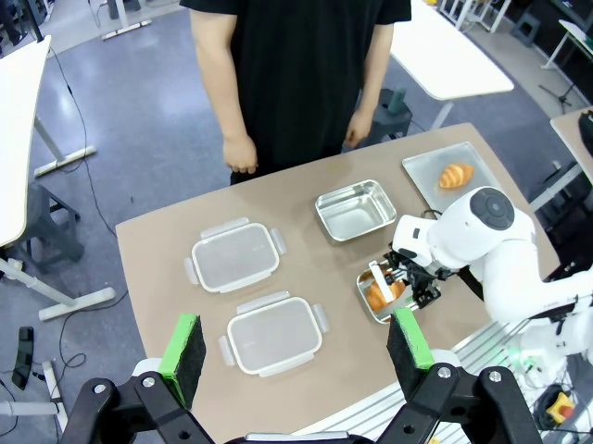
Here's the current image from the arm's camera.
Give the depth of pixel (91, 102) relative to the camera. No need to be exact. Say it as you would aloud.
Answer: eighty-three inches
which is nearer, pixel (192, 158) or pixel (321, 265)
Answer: pixel (321, 265)
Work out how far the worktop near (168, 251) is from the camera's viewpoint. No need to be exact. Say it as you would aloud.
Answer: thirty inches
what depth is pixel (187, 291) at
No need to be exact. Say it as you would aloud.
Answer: twenty-eight inches
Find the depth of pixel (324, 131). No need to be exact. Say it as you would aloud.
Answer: thirty-four inches
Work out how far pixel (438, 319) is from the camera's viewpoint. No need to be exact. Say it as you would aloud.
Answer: twenty-nine inches
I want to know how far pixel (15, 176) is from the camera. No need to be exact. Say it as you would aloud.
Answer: thirty-three inches
